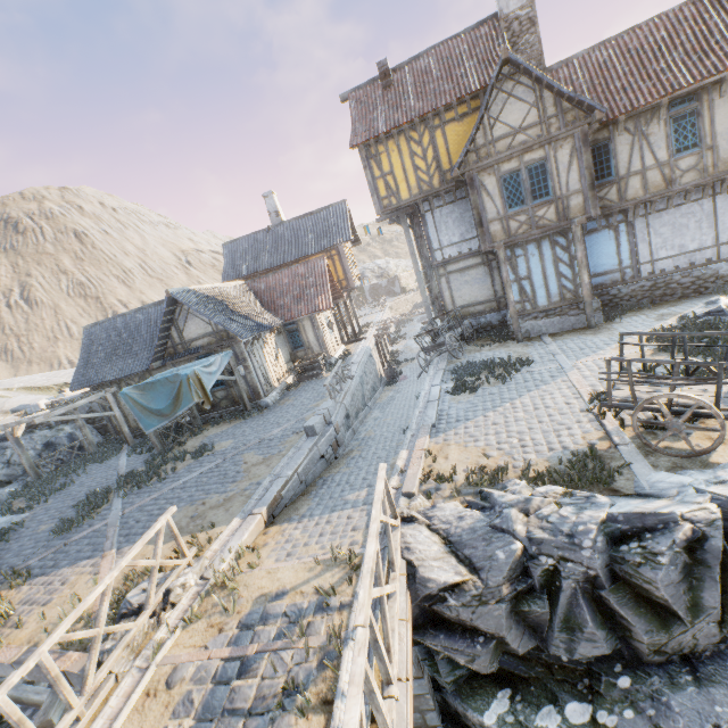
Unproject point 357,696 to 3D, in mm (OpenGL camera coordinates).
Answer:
(-50, -2671, -2922)

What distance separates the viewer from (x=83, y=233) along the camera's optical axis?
79.6 metres

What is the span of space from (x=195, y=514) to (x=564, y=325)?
14612mm

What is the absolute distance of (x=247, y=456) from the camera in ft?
40.0

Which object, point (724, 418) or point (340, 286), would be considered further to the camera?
point (340, 286)

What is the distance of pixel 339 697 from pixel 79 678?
184 inches

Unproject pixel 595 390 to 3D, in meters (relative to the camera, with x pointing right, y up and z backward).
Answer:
(5.90, -0.68, -9.27)

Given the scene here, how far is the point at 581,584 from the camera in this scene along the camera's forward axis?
5.20m

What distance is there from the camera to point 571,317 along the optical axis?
14.5 m

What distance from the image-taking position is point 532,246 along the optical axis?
14.2m

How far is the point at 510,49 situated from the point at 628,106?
5.16 metres

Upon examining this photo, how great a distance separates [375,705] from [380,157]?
17.9 m

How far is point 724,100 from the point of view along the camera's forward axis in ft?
38.8

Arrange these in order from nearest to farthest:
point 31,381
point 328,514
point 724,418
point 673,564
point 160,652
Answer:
point 673,564 → point 160,652 → point 724,418 → point 328,514 → point 31,381

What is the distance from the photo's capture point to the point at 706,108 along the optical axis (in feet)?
39.4

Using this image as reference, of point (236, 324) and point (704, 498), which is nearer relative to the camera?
point (704, 498)

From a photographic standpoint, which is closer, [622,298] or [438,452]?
[438,452]

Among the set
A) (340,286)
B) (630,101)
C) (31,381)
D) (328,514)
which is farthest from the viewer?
(31,381)

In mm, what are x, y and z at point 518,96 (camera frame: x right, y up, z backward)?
(5405, 9395, -12766)

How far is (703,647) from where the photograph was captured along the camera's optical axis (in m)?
4.86

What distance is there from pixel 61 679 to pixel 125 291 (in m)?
81.6

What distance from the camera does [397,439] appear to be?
1241 centimetres

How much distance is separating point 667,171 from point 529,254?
16.7 ft
